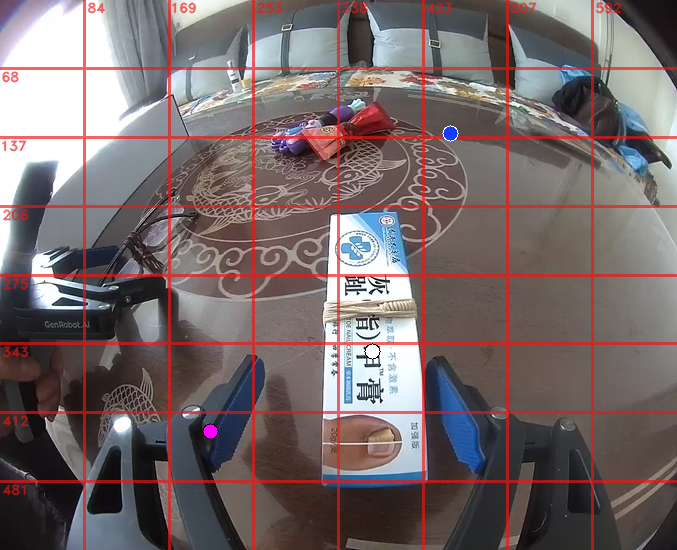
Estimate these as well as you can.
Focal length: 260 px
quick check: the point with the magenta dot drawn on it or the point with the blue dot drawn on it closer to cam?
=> the point with the magenta dot drawn on it
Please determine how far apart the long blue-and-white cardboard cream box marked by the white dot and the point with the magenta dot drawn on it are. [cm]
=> around 6.9 cm
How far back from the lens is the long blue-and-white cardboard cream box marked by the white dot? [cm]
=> around 10.5 cm
